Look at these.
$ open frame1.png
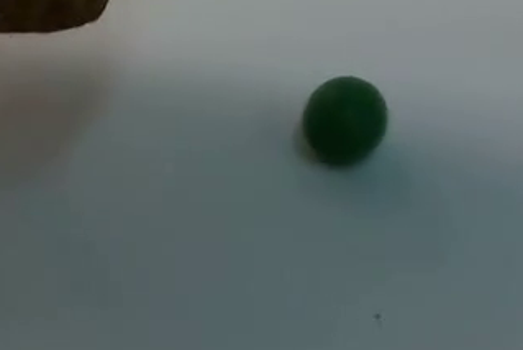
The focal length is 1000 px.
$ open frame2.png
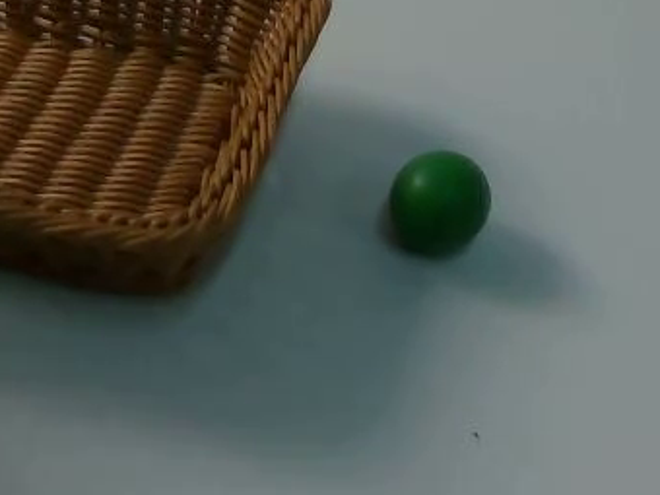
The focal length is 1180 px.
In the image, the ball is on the right.
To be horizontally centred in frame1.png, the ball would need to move left.
